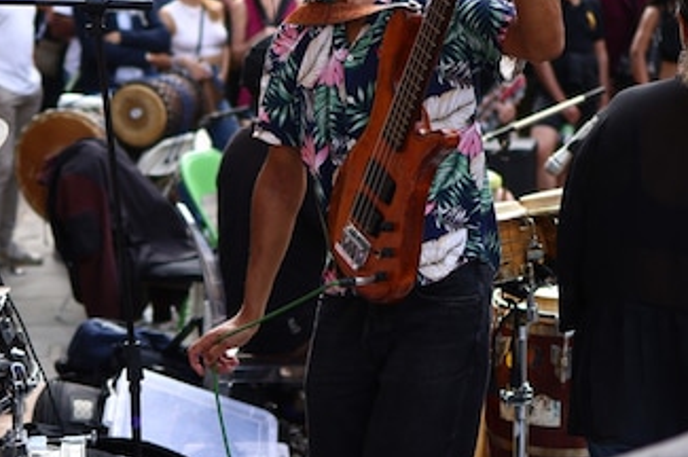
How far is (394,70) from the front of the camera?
4.18 metres

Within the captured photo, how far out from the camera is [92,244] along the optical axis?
849cm

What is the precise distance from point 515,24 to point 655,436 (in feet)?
2.97

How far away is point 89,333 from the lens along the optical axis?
7.27 meters

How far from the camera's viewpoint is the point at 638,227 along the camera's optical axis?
4131 millimetres

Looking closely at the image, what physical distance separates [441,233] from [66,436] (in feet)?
5.27

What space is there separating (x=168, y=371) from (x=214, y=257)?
38.9 inches

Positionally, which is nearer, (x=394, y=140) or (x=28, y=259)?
(x=394, y=140)

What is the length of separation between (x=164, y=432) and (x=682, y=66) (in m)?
2.31

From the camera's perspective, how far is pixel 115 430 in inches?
231

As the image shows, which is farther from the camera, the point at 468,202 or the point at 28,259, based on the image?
the point at 28,259

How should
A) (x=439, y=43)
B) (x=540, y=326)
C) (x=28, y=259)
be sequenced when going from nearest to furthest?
(x=439, y=43) → (x=540, y=326) → (x=28, y=259)

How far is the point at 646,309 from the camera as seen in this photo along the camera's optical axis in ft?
13.7

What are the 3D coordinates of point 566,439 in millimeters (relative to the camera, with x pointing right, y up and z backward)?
(703, -667, -6318)

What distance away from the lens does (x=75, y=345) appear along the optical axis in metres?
7.24

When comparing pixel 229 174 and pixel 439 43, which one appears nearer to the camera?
pixel 439 43

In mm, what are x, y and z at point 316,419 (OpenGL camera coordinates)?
(-61, -421, -4366)

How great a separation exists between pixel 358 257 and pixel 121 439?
1.60m

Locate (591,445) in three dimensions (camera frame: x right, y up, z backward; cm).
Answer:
(54, -48, -438)

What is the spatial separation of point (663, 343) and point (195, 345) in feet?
3.50

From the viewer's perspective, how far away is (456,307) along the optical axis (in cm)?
423

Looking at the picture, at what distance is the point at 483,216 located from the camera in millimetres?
4304

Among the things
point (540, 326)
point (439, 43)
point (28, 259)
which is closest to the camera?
point (439, 43)
